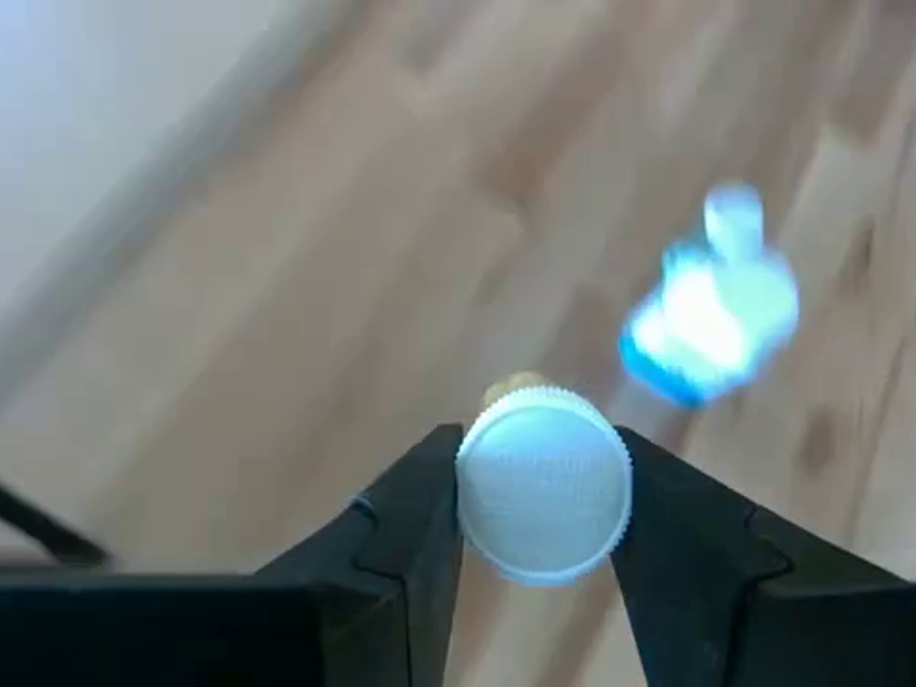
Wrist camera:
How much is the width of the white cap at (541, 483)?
around 0.026 m
